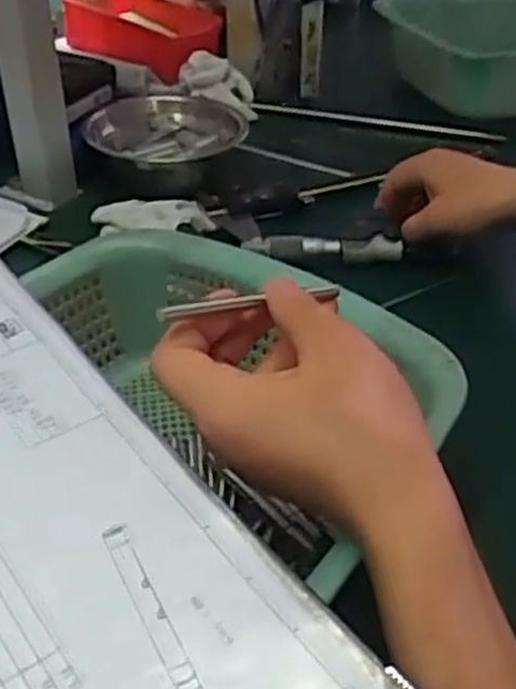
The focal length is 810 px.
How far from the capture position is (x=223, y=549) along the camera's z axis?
25.0 cm

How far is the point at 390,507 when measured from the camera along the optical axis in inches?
9.82

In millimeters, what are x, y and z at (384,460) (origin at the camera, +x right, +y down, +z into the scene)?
(41, 37, 254)

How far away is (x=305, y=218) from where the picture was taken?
61.0 cm

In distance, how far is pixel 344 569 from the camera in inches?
10.90

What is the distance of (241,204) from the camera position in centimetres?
62.1

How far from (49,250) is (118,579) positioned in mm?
385

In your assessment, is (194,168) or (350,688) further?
(194,168)

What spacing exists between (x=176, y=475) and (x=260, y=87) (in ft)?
2.03

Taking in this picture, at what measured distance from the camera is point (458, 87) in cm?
80.1

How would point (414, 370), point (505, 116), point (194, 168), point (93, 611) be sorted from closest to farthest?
point (93, 611), point (414, 370), point (194, 168), point (505, 116)

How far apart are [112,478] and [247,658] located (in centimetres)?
8.0

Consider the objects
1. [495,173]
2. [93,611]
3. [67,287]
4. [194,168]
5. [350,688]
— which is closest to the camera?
[350,688]

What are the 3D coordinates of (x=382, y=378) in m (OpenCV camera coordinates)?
(0.042, 0.012, 0.267)

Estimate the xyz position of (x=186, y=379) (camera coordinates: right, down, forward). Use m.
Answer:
(-0.025, 0.013, 0.291)

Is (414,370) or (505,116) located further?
(505,116)

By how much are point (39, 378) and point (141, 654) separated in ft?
0.41

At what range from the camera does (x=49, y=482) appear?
0.27 m

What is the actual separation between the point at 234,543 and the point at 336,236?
0.35 metres

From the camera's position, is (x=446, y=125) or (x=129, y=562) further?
(x=446, y=125)

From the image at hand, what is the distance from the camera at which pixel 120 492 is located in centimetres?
26.6

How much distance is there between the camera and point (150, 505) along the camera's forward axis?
0.26 meters

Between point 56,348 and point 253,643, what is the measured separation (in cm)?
15.4
